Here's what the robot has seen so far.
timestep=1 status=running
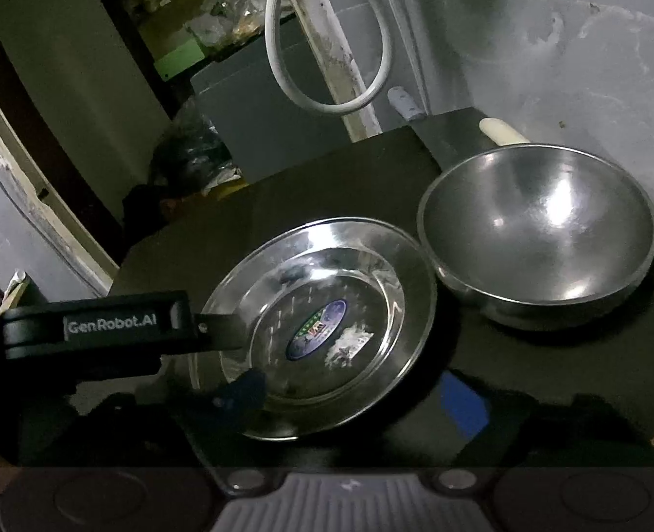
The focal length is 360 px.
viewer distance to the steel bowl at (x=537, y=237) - 177 mm
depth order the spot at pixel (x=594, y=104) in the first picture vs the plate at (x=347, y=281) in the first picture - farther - The plate at (x=347, y=281) in the first picture
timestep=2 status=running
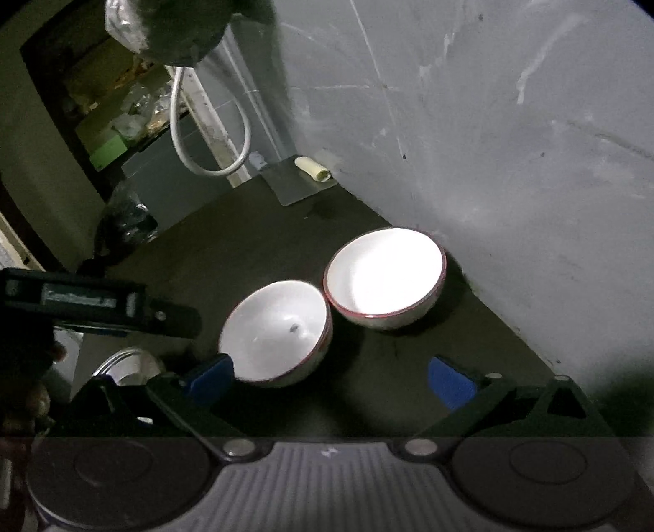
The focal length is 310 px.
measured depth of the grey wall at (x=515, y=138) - 101 mm
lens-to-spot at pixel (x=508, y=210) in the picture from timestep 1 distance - 185 mm
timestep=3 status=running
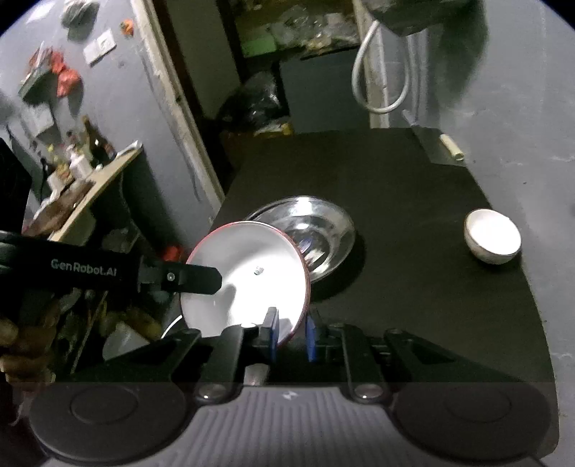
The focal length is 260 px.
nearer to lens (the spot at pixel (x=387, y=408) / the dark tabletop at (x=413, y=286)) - The spot at pixel (x=387, y=408)
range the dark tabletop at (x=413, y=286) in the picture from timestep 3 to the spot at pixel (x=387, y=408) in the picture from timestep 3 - 279 mm
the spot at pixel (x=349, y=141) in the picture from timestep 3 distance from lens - 577 mm
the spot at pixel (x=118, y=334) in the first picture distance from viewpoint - 128 mm
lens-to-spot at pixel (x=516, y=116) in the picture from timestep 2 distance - 93 mm
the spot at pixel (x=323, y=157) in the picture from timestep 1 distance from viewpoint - 394 mm
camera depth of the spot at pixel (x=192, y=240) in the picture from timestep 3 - 1382 mm
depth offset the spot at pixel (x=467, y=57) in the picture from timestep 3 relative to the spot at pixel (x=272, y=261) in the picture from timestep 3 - 127 mm
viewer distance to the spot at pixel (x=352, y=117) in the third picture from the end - 629 mm
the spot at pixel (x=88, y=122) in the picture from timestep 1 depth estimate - 1298 mm
